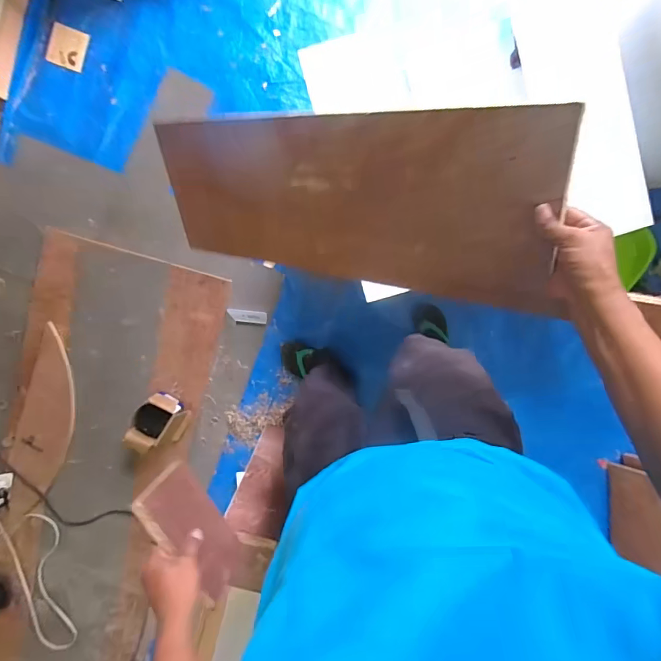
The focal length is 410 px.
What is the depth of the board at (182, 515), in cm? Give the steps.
Endpoints: (148, 485), (234, 571)
Physical span ~ 19.7 cm
Span in the image = sqrt((234 - 148)**2 + (571 - 485)**2) = 122 px
Depth = focal length * physical span / span in the image = 410 * 19.7 / 122 = 66.2 cm
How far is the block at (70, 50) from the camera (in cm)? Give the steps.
Endpoints: (48, 40), (87, 53)
Physical span ~ 12.2 cm
Span in the image = sqrt((87 - 48)**2 + (53 - 40)**2) = 41 px
Depth = focal length * physical span / span in the image = 410 * 12.2 / 41 = 122.0 cm
